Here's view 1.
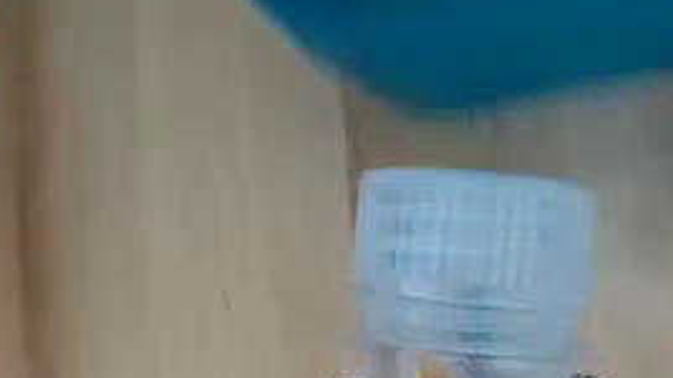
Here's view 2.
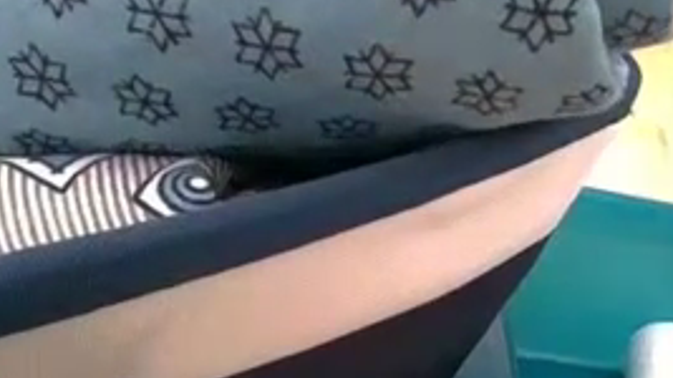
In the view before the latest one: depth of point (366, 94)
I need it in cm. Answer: 18.0 cm
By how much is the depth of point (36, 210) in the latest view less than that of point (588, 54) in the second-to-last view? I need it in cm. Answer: 2.9 cm
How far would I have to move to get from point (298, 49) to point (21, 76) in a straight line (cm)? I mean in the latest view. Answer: 4.2 cm
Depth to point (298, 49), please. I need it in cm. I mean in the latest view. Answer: 10.8 cm
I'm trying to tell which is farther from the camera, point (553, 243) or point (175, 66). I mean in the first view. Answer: Point (175, 66)
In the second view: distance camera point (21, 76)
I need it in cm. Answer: 12.1 cm
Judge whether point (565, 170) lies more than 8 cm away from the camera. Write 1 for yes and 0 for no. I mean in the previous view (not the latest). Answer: 1
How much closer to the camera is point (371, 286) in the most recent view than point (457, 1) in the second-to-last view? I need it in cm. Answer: 5.3 cm
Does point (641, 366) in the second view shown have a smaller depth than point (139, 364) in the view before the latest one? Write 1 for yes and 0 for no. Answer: 0
